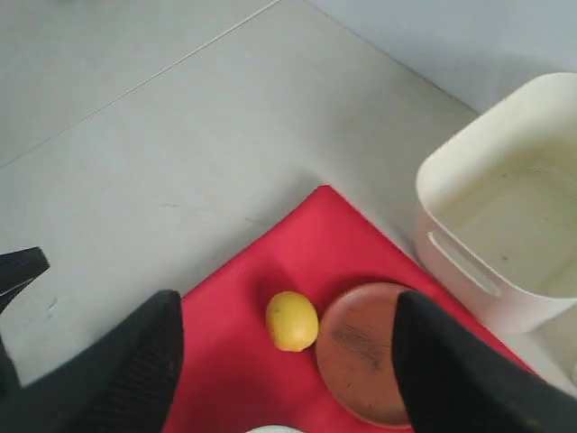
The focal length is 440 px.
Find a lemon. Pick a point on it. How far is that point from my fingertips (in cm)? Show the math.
Where the fingertips would meet: at (292, 324), depth ~ 12.0 cm
Lemon: at (290, 319), depth ~ 47.3 cm
Forward = object depth - fingertip depth = 47.3 - 12.0 = 35.3 cm
Right of the fingertips ~ 0.3 cm
Down from the fingertips ~ 9.4 cm
Total distance = sqrt(forward**2 + right**2 + down**2) = sqrt(35.3**2 + 0.3**2 + 9.4**2) = 36.5 cm
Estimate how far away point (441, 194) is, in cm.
51.2
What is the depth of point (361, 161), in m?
0.632
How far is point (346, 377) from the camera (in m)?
0.474
